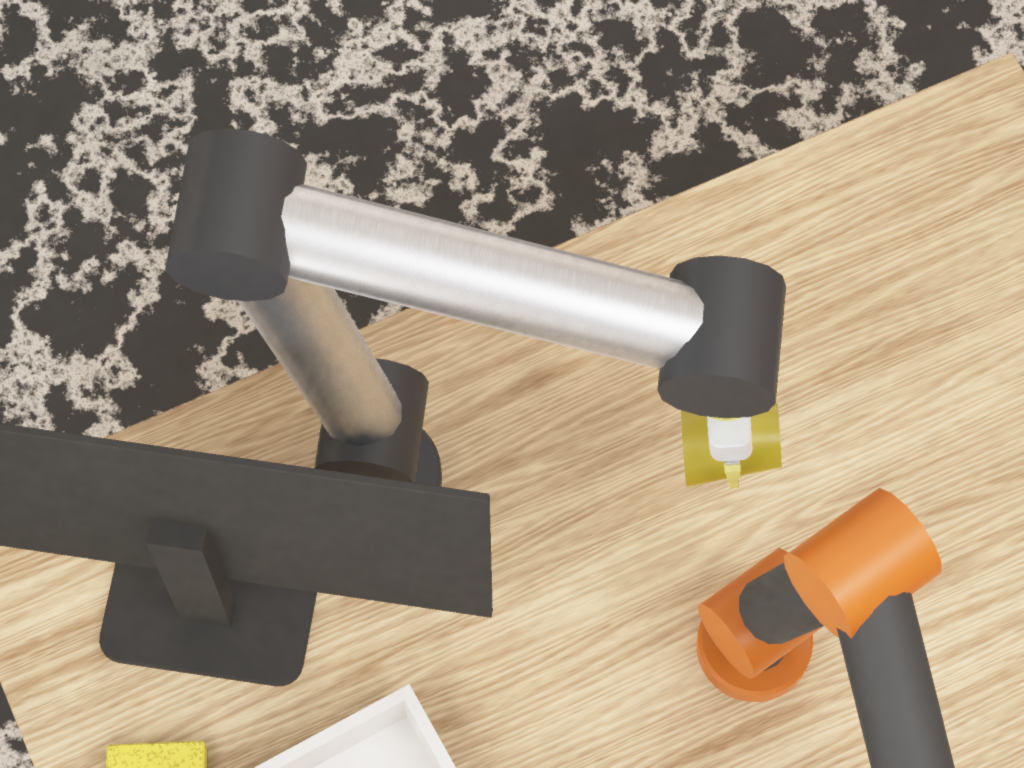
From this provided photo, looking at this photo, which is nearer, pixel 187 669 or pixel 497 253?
pixel 497 253

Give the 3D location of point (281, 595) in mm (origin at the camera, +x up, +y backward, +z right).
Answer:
(-226, -2689, -247)

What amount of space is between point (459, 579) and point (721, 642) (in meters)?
0.288

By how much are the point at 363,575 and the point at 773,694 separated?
18.05 inches

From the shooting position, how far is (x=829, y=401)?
2.779 meters

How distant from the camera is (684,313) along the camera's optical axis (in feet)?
7.150

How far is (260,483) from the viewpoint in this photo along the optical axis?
228.6cm

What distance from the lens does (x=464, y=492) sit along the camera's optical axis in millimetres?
2238

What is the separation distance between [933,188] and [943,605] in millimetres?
495

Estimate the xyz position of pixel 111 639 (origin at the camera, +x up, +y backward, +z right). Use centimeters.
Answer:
(-27.2, -267.1, -42.6)

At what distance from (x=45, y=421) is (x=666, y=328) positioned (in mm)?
1501

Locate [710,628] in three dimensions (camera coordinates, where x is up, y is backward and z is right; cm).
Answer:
(-25.0, -256.7, 20.3)

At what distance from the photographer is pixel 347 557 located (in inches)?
96.94

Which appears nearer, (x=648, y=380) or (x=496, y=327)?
(x=496, y=327)

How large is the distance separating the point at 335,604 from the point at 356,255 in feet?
2.213

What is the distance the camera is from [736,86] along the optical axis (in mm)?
3643

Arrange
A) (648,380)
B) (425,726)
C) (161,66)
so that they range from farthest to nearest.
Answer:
(161,66)
(648,380)
(425,726)

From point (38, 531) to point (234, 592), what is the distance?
0.246 metres

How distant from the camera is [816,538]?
2161 mm

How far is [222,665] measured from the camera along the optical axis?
2661mm

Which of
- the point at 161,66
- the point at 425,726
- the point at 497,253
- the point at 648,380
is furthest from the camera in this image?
the point at 161,66

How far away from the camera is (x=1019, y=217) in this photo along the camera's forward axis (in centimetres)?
286.0

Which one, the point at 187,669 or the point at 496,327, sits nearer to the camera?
the point at 496,327
